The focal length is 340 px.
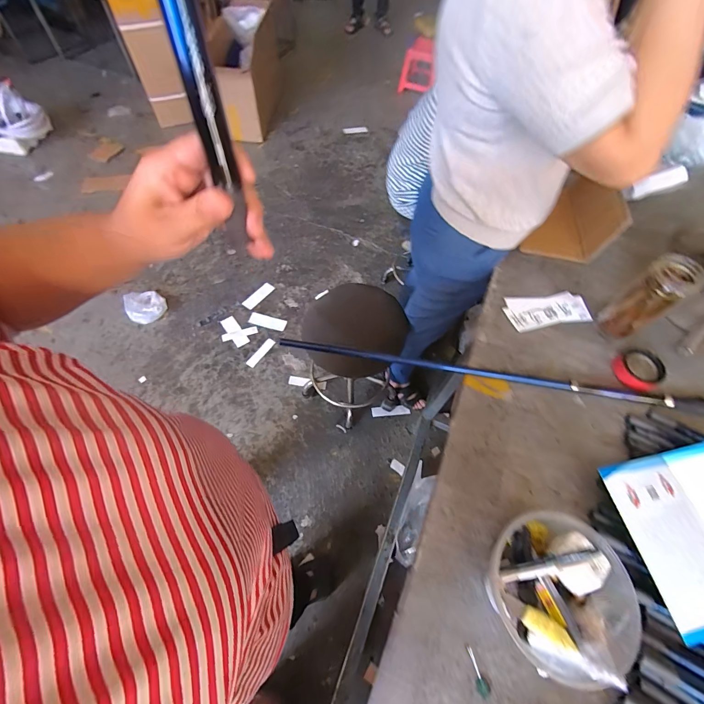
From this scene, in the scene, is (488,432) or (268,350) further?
(268,350)

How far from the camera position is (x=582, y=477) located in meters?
0.56

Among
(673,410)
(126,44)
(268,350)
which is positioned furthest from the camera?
(126,44)

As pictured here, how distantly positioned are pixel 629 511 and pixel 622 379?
263 millimetres

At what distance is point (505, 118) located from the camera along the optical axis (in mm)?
532

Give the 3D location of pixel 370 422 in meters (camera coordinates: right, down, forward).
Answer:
(0.075, 0.291, 1.421)

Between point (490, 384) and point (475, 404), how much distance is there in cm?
5.0

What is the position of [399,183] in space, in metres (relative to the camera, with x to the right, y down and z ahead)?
(0.168, -0.591, 1.207)

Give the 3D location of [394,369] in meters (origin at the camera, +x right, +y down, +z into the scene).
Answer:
(0.161, 0.067, 1.308)

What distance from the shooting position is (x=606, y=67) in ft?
1.28

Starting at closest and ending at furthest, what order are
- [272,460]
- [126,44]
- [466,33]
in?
[466,33]
[272,460]
[126,44]

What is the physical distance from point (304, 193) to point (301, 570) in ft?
6.46

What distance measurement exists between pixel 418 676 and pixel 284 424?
41.24 inches

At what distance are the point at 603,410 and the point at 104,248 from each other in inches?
29.65

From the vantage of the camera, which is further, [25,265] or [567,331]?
[567,331]

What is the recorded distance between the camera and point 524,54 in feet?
1.36

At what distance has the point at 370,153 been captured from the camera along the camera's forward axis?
7.819ft

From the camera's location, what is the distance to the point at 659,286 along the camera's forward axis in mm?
601

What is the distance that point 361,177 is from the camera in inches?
87.32

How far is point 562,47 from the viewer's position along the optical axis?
0.39 m

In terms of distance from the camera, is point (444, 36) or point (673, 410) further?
point (673, 410)

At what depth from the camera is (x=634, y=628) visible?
0.40 metres

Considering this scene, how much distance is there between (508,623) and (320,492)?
915mm
